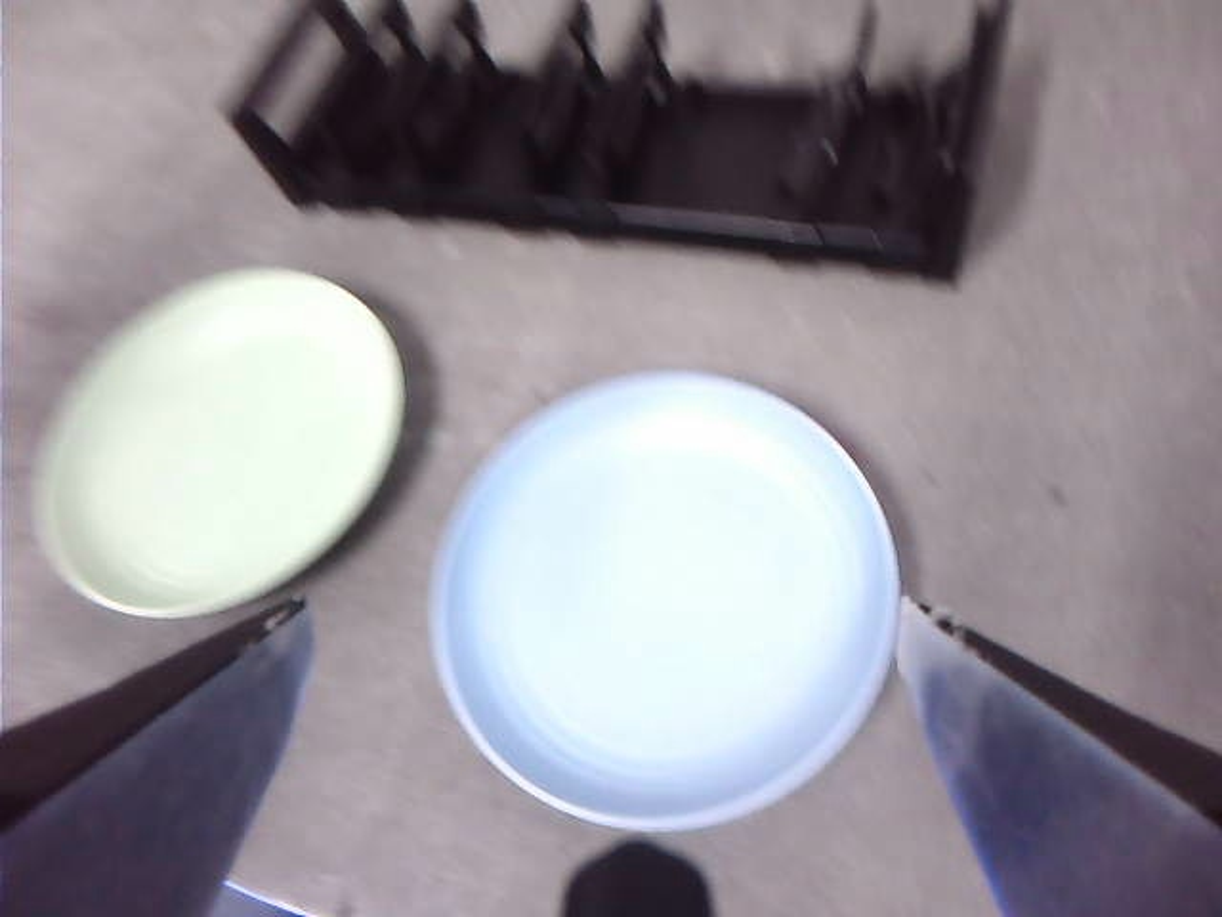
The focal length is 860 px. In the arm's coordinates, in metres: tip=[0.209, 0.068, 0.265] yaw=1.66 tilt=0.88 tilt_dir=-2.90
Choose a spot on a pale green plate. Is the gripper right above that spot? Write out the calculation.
Pale green plate: at (222, 438)
Going straight down, the gripper lands at: (740, 832)
Error right in the image ≈ -0.271 m
Error up in the image ≈ 0.201 m
Image right, in the arm's axes = (cos(yaw), sin(yaw)) = (cos(1.66), sin(1.66)) = (-0.089, 0.996)
Image up, in the arm's axes = (-sin(yaw), cos(yaw)) = (-0.996, -0.089)
Move = error right * image right + error up * image up = -0.271 * (-0.089, 0.996) + 0.201 * (-0.996, -0.089) = (-0.176, -0.288) m
New position = tip + move = (0.209, 0.068) + (-0.176, -0.288) = (0.033, -0.220) m
Length of the move = sqrt((-0.176)^2 + (-0.288)^2) = 0.338 m
Lined up (within 0.02 m)? 0.338 >= 0.02, so no
